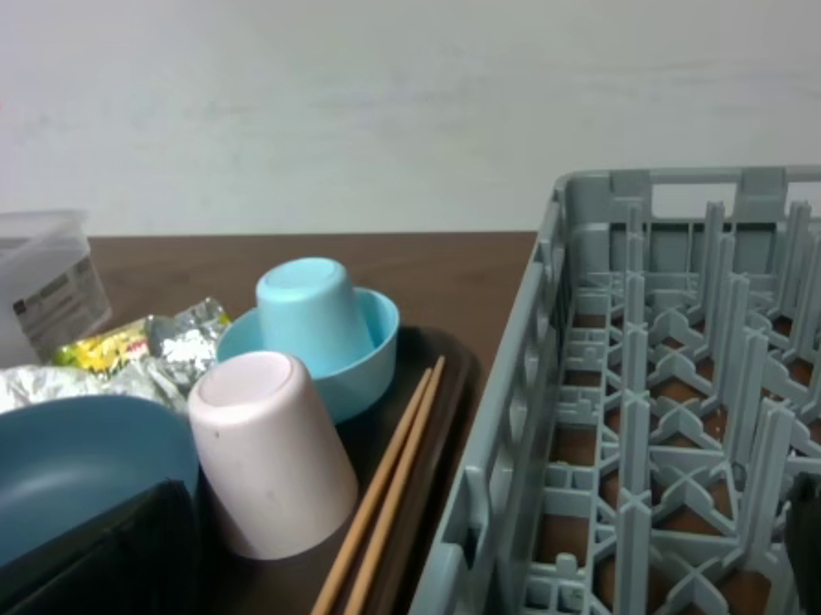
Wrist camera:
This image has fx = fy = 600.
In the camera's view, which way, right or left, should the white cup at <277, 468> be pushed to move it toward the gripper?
right

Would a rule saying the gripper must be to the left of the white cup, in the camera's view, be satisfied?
no

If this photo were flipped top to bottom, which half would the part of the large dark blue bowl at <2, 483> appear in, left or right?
left

